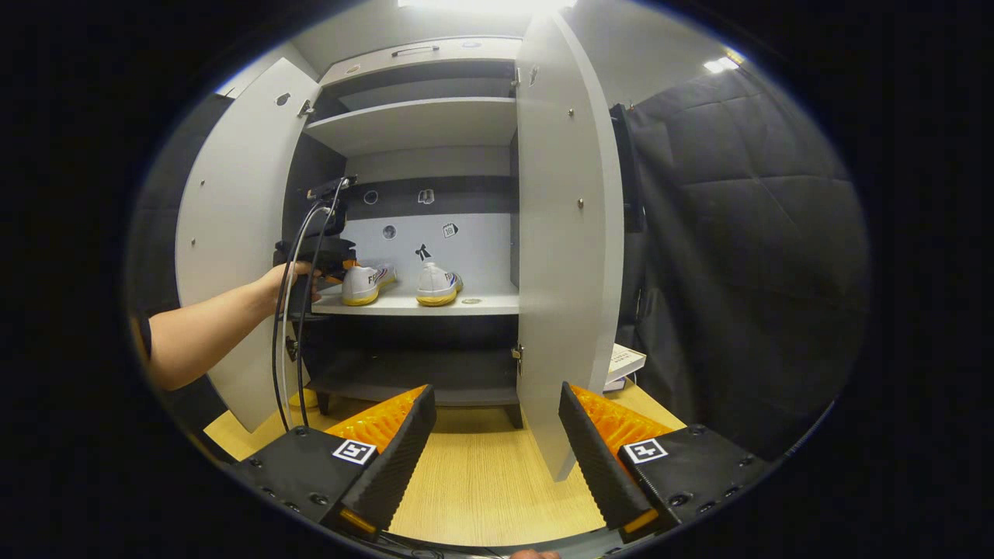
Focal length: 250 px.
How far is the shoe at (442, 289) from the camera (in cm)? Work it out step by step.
Physical size: about 6.5 cm
Endpoints: (419, 280), (456, 294)
Size in pixels = sqrt((456 - 419)^2 + (294 - 280)^2) = 40 px
Depth = focal length * physical size / size in pixels = 250 * 6.5 / 40 = 40.6 cm
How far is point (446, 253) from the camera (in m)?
0.648
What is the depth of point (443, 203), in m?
0.618
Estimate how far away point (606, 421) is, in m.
0.095
